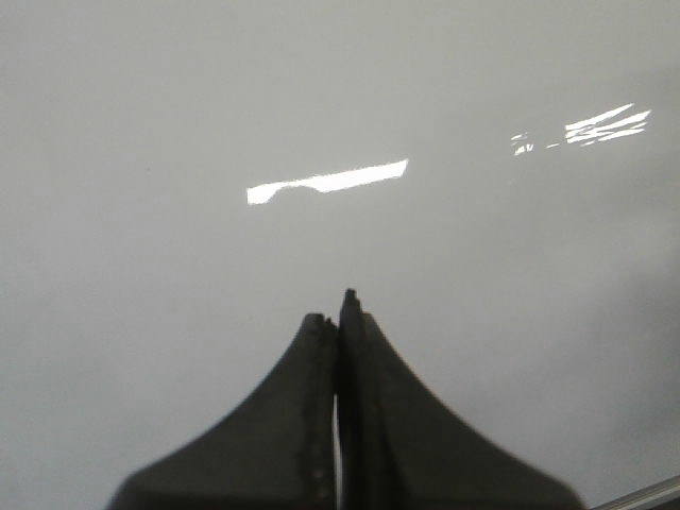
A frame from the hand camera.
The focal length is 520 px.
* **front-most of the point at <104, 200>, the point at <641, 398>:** the point at <104, 200>
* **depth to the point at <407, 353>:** 401 mm
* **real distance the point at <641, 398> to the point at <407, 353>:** 205 mm
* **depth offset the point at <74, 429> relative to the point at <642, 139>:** -93 mm
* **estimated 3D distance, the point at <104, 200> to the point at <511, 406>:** 342 mm
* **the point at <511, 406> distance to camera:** 414 mm
